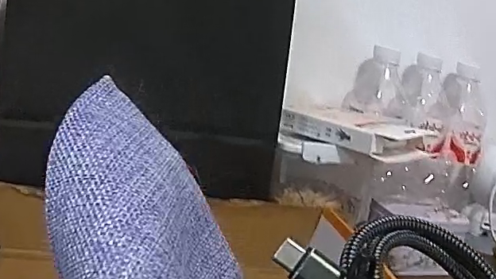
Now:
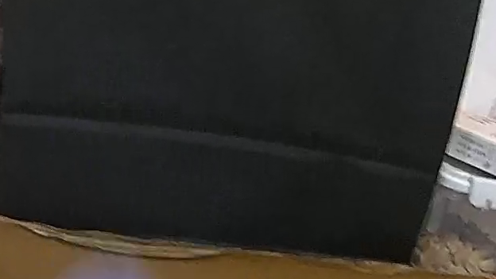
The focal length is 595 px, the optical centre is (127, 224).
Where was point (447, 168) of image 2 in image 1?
[284, 138]
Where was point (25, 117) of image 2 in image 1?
[13, 122]
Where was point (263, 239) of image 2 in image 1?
hidden
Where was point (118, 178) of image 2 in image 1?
hidden
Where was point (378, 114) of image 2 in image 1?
[228, 106]
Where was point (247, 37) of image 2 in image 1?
[141, 66]
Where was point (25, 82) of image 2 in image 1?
[12, 101]
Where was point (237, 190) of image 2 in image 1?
hidden
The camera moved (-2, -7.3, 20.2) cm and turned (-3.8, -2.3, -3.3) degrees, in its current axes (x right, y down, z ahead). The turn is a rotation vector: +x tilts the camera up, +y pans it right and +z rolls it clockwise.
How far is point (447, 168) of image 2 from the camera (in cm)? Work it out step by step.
Match in image 1: (284, 138)
Lens distortion: too large to triangulate
Depth ≈ 33.5 cm
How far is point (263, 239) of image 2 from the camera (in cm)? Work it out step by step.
Match in image 1: hidden, so can't triangulate
Depth ≈ 33.2 cm
